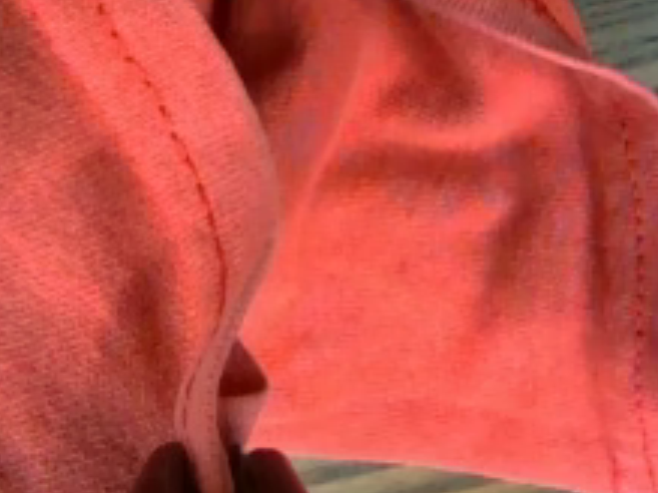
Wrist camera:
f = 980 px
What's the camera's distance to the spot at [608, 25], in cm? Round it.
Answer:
Approx. 15 centimetres.
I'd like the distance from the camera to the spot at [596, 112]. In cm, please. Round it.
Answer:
Approx. 14 centimetres.
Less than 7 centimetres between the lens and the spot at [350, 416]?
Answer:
No.
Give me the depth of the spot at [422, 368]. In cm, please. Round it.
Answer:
Approx. 16 centimetres.
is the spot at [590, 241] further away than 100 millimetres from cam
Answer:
Yes.
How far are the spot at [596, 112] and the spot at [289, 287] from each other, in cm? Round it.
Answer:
Approx. 5 centimetres.
